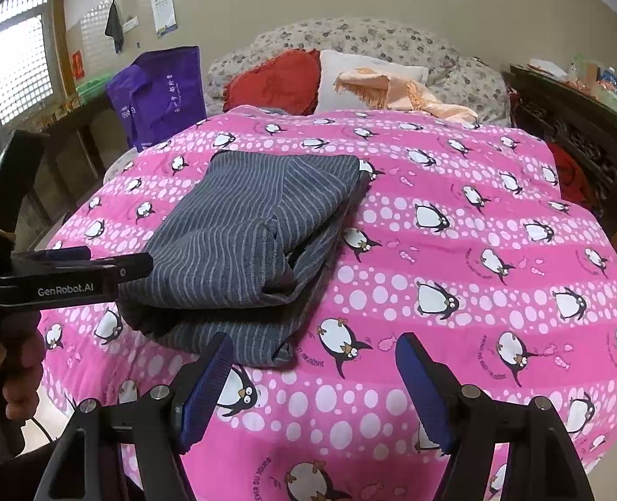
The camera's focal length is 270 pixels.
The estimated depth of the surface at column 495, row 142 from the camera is 497 mm.
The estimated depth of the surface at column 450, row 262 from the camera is 309 mm.
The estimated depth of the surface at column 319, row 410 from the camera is 199 mm.
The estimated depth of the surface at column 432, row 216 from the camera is 353 mm.
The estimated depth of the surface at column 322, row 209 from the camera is 267 mm.
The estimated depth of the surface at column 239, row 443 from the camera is 175 mm.
